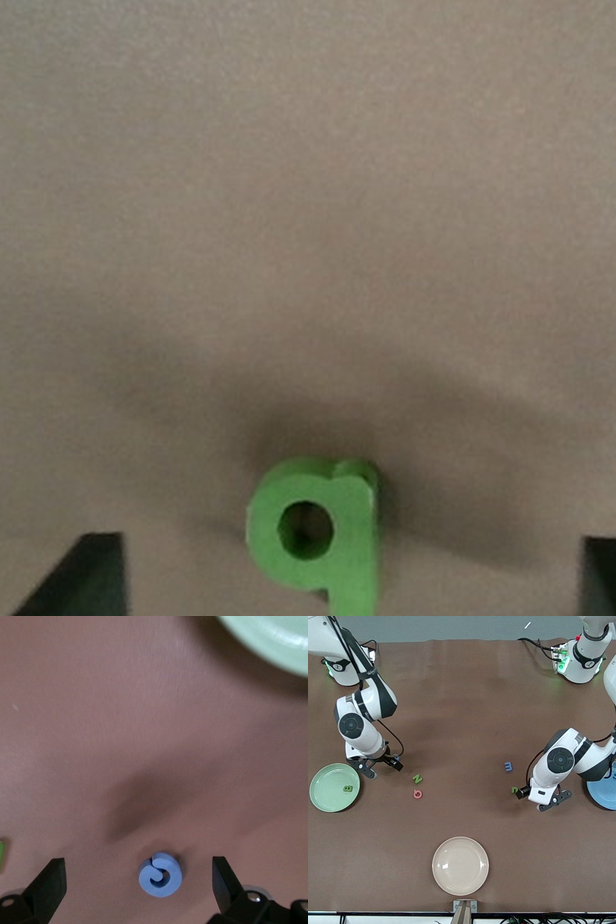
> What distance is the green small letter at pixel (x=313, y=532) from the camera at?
I'd say 17.0 centimetres.
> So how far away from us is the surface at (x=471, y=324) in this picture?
The surface at (x=471, y=324) sits about 15.7 centimetres away.
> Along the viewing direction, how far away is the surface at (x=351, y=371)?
Depth: 16.2 centimetres.
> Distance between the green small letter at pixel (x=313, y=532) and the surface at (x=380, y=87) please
Best guess: 8.6 centimetres.
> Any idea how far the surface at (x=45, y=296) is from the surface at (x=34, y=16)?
They're about 5.0 centimetres apart.
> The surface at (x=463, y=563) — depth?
Estimated at 16.8 centimetres.
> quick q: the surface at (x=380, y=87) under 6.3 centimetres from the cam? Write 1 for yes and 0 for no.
0
